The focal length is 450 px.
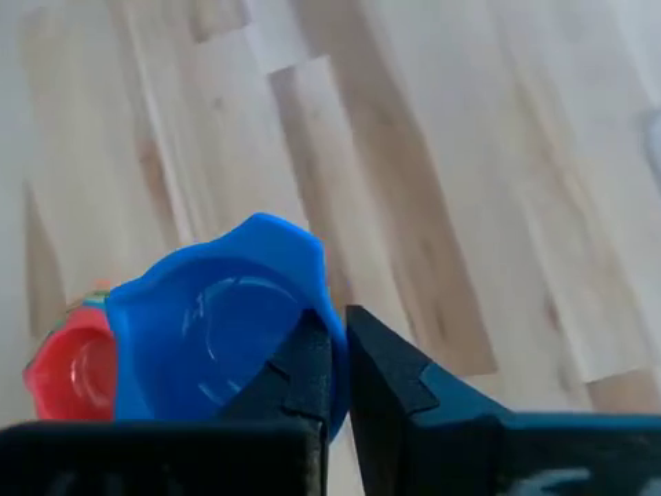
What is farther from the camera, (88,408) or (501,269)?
(501,269)

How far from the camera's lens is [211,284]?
0.11m

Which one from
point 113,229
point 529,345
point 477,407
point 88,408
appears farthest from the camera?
point 113,229

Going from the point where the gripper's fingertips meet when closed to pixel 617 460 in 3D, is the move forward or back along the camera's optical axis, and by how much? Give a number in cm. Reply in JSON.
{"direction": "back", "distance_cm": 7.2}

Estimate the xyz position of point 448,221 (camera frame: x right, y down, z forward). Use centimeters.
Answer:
(7.4, -1.7, 29.0)

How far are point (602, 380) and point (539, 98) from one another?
177mm

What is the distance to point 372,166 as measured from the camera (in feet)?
0.97

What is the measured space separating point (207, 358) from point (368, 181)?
0.21m

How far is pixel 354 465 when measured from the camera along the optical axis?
0.920 feet

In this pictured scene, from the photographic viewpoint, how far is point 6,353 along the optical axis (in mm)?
303

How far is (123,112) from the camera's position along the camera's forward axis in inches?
12.39

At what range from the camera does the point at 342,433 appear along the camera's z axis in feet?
0.93

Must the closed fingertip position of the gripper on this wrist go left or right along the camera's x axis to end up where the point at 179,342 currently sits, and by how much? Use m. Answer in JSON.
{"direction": "left", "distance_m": 0.039}

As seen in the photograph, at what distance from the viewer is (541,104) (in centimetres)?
29.3

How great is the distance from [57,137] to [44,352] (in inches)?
6.73

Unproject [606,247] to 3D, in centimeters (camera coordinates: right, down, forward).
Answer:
(16.6, 0.0, 28.2)

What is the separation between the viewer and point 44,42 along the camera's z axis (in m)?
0.33

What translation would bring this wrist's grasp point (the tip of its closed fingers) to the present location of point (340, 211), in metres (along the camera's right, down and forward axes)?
(0.004, -0.043, 0.186)

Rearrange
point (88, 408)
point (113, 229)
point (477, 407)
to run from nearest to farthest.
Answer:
1. point (477, 407)
2. point (88, 408)
3. point (113, 229)

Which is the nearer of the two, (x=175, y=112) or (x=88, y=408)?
(x=88, y=408)

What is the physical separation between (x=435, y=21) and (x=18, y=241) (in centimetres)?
33.4

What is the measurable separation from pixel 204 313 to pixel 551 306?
0.782 ft

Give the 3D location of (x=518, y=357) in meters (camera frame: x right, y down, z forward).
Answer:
(0.113, 0.066, 0.279)

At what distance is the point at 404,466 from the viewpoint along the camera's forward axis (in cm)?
6.0

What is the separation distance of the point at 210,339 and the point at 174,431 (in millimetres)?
78

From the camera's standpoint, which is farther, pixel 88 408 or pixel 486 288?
pixel 486 288

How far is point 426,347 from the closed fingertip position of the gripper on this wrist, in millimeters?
188
